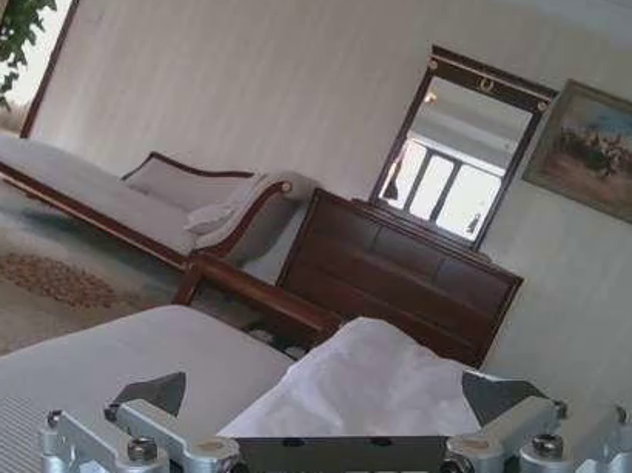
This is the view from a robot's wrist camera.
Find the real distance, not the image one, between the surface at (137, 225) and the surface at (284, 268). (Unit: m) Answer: Around 0.818m.
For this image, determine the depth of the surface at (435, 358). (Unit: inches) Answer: Around 63.3in.
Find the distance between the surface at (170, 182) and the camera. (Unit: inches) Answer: Around 150.2in.
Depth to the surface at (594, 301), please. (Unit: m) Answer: Around 3.475m.
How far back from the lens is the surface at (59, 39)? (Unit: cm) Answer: Around 407.0cm.
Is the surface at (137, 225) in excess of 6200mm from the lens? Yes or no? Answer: No.
